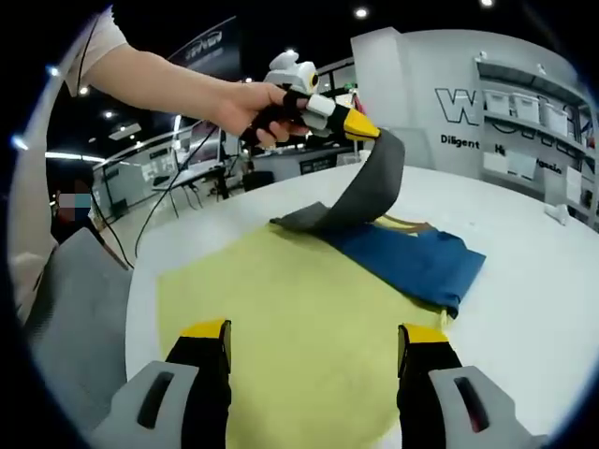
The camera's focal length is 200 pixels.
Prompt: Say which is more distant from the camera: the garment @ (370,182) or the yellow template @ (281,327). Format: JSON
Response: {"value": "garment"}

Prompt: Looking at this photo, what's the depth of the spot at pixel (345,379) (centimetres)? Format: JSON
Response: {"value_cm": 12.8}

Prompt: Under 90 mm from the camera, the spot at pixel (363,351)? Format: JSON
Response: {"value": false}

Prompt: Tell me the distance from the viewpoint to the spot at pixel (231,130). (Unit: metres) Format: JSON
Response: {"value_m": 0.229}

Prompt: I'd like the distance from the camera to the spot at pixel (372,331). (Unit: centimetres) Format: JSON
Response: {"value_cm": 16.8}

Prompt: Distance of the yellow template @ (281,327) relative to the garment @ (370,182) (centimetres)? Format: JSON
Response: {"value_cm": 20.3}

